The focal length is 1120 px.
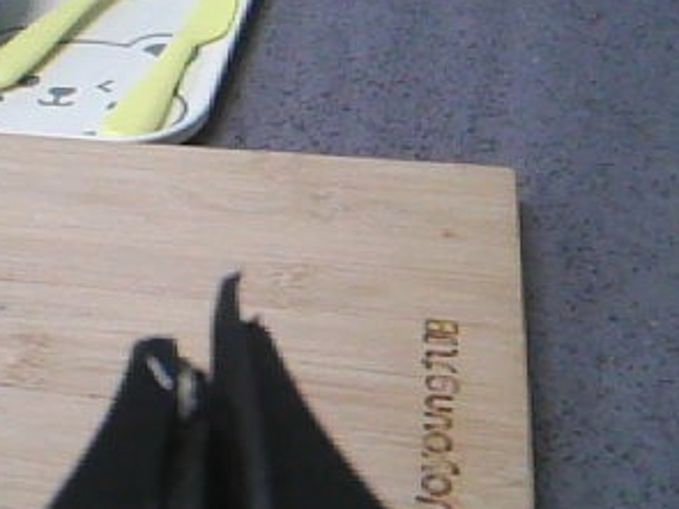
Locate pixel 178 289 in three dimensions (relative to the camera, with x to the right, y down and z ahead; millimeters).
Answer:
(-51, 11, 358)

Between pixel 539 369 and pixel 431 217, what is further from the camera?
pixel 431 217

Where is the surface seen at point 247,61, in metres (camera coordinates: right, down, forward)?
(-0.041, -0.087, 0.505)

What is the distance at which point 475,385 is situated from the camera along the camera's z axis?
32.8 cm

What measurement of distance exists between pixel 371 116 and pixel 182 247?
5.01 inches

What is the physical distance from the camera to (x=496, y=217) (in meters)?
0.388

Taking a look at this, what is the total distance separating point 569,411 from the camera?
345 mm

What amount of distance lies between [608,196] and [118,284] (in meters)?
0.183

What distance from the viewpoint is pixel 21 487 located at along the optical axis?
0.297m

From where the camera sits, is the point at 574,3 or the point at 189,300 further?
the point at 574,3

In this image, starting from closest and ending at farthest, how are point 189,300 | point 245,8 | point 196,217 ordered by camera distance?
point 189,300, point 196,217, point 245,8

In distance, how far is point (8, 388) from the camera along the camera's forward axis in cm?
32.4

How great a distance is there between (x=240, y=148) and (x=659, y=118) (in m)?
0.168

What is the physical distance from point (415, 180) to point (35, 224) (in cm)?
13.4

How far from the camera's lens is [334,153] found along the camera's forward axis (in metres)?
0.446

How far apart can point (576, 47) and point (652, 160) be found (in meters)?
0.091

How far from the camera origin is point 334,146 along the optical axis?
451mm

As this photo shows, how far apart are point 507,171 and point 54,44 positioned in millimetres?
219

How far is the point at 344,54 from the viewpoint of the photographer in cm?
51.1

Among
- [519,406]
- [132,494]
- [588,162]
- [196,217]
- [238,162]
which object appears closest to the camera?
[132,494]

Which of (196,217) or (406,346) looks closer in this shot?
(406,346)

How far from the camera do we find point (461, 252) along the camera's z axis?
0.374 meters

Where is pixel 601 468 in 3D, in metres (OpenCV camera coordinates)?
(0.070, 0.057, 0.329)
